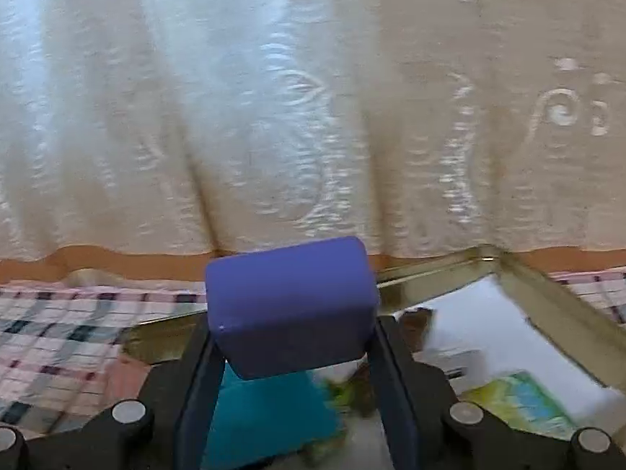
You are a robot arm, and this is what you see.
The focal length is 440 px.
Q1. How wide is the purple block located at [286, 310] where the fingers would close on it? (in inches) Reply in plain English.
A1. Side to side, the width of the purple block located at [286, 310] is about 1.6 in.

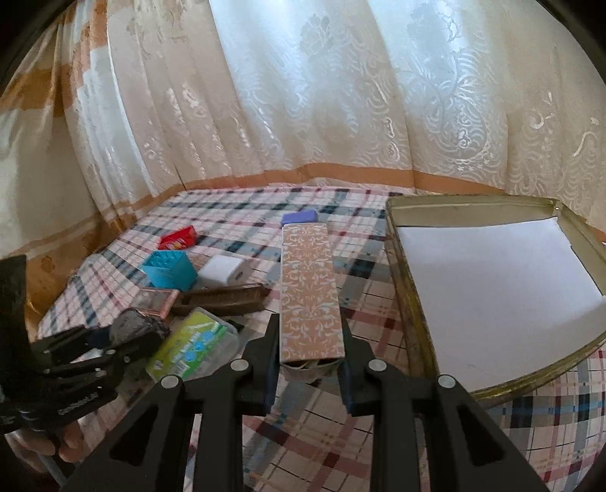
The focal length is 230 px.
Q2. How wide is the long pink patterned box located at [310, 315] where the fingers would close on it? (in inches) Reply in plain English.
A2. Side to side, the width of the long pink patterned box located at [310, 315] is about 0.9 in.

